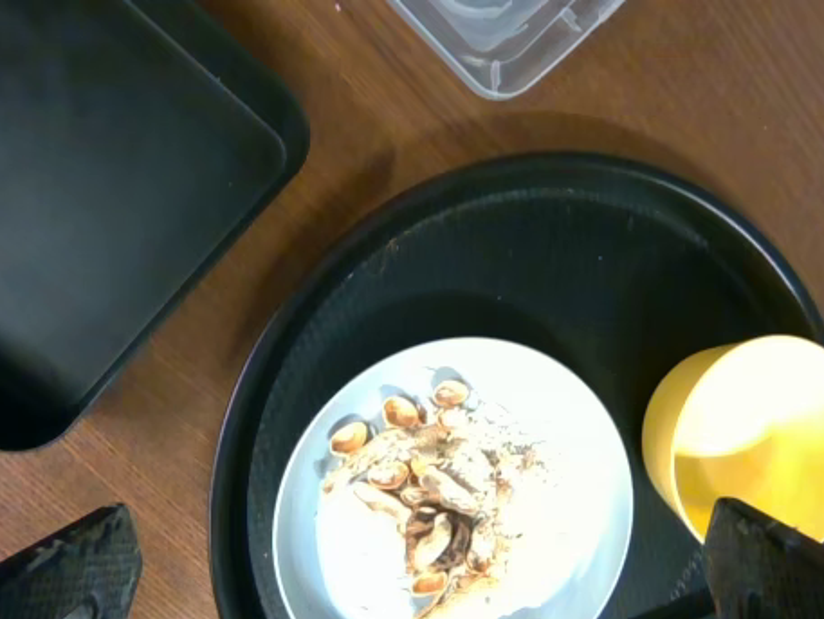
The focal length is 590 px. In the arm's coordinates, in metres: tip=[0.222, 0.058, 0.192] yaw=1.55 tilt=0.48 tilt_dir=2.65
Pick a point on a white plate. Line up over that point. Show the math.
White plate: pixel (347, 605)
Going straight down, the gripper lands at: (330, 381)
Error right in the picture ≈ 0.008 m
Error up in the picture ≈ -0.116 m
Picture right, in the arm's axes = (cos(yaw), sin(yaw)) = (cos(1.55), sin(1.55)) = (0.021, 1.000)
Picture up, in the arm's axes = (-sin(yaw), cos(yaw)) = (-1.000, 0.021)
Move = error right × picture right + error up × picture up = 0.008 × (0.021, 1.000) + (-0.116) × (-1.000, 0.021) = (0.116, 0.006) m
Target = tip + move = (0.222, 0.058) + (0.116, 0.006) = (0.338, 0.064) m
Distance to move = √(0.116² + 0.006²) = 0.116 m
Lined up to begin with (within 0.02 m)? 0.116 ≥ 0.02, so no
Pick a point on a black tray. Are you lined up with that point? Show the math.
Black tray: pixel (563, 253)
Going straight down, the gripper lands at: (330, 381)
Error right in the picture ≈ 0.125 m
Error up in the picture ≈ 0.067 m
Picture right, in the arm's axes = (cos(yaw), sin(yaw)) = (cos(1.55), sin(1.55)) = (0.021, 1.000)
Picture up, in the arm's axes = (-sin(yaw), cos(yaw)) = (-1.000, 0.021)
Move = error right × picture right + error up × picture up = 0.125 × (0.021, 1.000) + 0.067 × (-1.000, 0.021) = (-0.064, 0.126) m
Target = tip + move = (0.222, 0.058) + (-0.064, 0.126) = (0.158, 0.184) m
Distance to move = √((-0.064)² + 0.126²) = 0.141 m
Lined up (within 0.02 m)? 0.141 ≥ 0.02, so no
